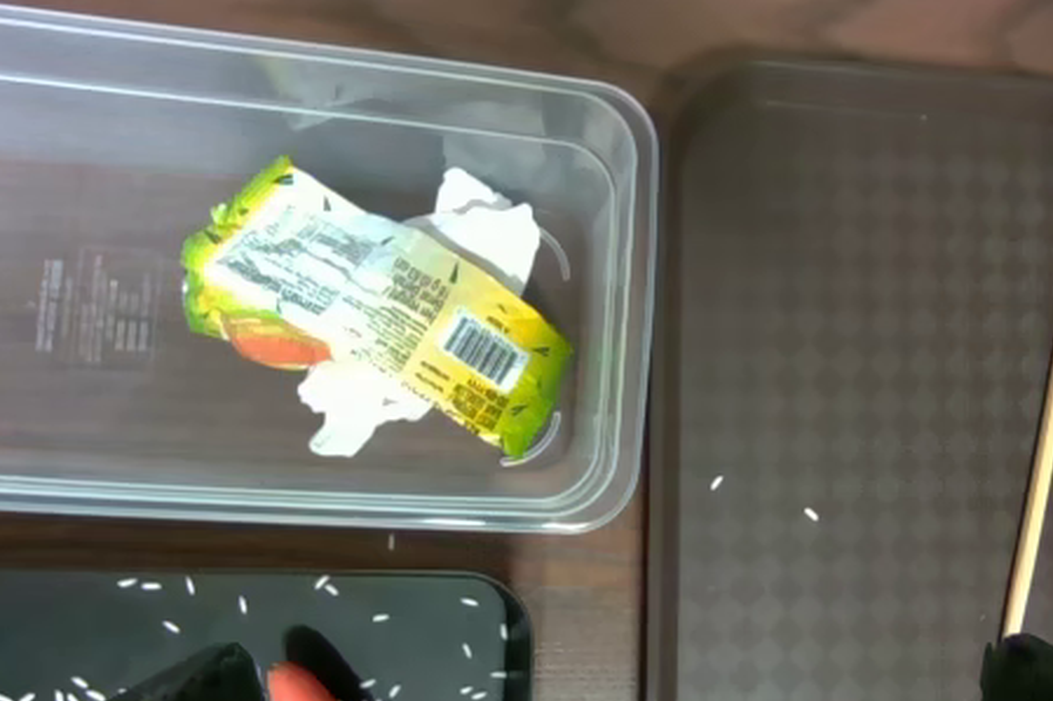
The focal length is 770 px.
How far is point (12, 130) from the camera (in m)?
0.288
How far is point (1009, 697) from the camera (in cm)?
9.0
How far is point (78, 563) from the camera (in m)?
0.288
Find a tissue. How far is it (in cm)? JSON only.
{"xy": [481, 221], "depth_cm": 28.7}
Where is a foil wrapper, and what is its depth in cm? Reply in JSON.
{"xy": [374, 315], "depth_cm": 26.4}
